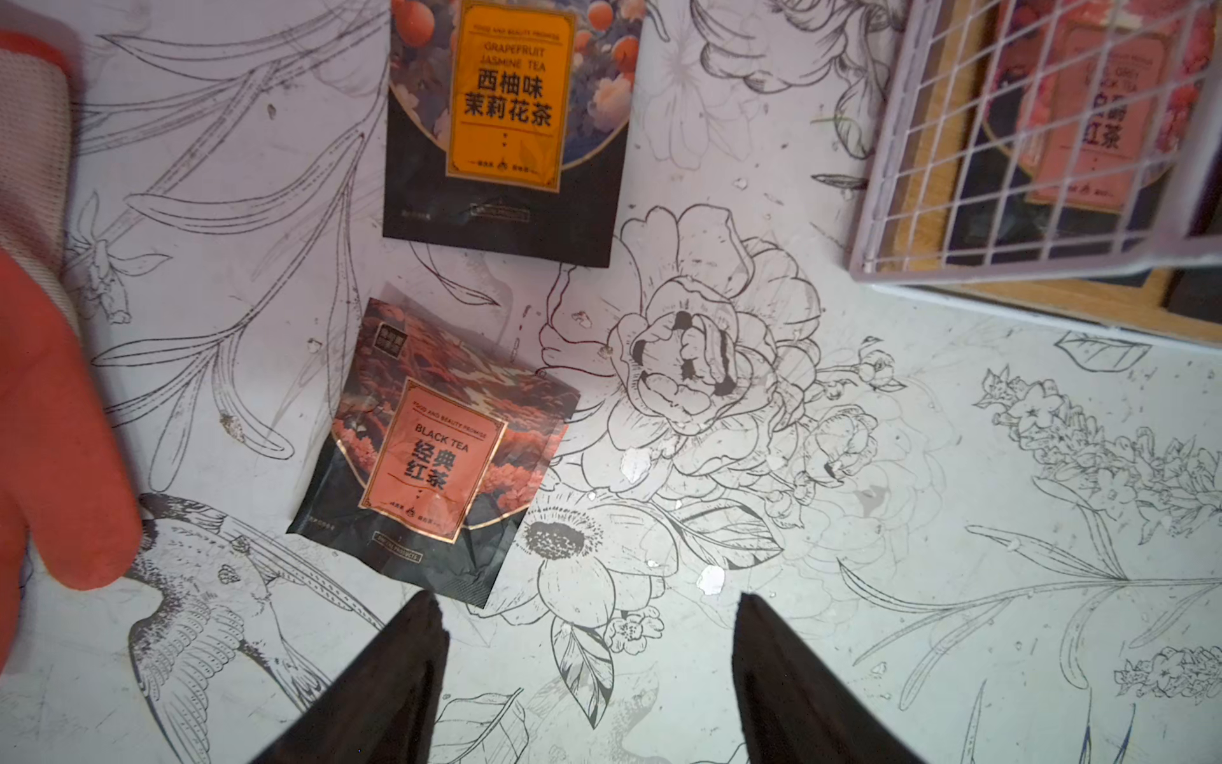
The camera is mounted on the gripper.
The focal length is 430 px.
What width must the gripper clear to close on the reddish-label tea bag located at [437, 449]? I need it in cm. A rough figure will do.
7
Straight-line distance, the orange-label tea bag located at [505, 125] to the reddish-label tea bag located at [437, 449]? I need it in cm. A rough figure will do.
10
